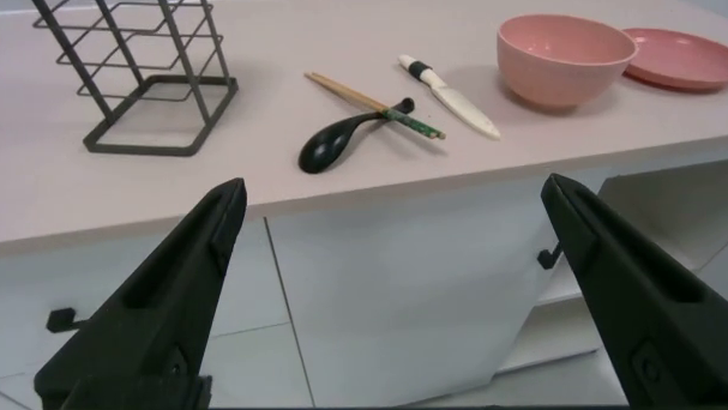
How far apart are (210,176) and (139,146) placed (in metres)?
0.088

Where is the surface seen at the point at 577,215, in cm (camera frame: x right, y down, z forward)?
(5.9, 0.3, 10.8)

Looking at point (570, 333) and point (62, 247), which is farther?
point (570, 333)

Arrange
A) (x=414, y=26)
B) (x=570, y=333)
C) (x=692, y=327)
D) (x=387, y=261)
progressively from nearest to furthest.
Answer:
(x=692, y=327) → (x=387, y=261) → (x=414, y=26) → (x=570, y=333)

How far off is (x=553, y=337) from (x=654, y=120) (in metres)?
0.639

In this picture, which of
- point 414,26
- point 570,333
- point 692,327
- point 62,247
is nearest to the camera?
point 692,327

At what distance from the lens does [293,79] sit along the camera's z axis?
0.525 m

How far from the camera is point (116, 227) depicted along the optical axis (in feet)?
1.089

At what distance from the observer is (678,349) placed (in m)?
0.071

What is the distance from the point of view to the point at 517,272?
0.549 meters

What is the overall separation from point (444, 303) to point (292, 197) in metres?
0.320

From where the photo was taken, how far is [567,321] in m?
0.937

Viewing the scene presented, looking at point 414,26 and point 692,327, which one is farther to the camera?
point 414,26

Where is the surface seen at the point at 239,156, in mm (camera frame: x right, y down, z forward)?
(-125, -49, 398)

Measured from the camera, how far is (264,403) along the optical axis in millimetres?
685

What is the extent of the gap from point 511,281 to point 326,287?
27.4cm

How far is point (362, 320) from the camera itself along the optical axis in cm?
55.0

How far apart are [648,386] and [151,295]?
10.7cm

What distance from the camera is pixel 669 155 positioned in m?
0.415

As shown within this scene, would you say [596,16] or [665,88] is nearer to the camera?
[665,88]

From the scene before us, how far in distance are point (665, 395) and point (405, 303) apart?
477mm

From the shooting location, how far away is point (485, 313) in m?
0.620

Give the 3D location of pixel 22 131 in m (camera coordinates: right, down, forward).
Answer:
(-0.377, -0.081, 0.439)
